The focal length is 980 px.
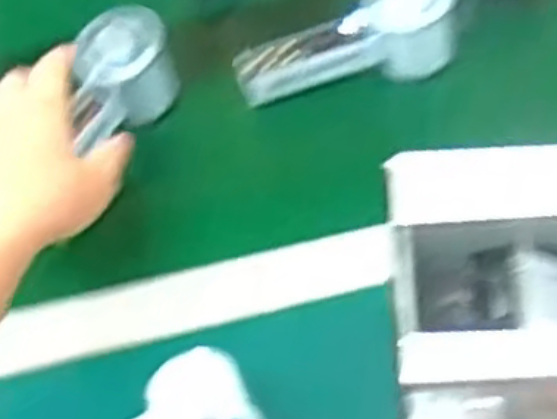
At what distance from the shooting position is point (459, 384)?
1.361 feet

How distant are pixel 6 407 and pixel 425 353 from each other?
278mm

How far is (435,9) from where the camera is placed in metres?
0.684

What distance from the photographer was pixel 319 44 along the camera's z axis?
2.277ft

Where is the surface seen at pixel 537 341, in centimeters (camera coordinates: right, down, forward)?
(11.2, 5.7, 41.8)

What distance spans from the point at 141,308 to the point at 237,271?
0.211ft

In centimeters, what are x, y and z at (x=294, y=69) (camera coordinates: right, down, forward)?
(1.2, -9.7, 69.5)

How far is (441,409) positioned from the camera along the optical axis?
45.4 cm

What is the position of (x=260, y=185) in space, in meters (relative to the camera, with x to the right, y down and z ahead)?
(-0.014, -0.019, 0.802)

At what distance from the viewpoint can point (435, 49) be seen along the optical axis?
0.705m

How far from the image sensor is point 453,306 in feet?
1.695

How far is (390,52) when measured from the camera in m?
0.702

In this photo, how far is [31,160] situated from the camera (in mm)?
529

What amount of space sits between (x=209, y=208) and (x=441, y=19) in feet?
0.777

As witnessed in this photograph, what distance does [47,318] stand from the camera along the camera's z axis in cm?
60.3
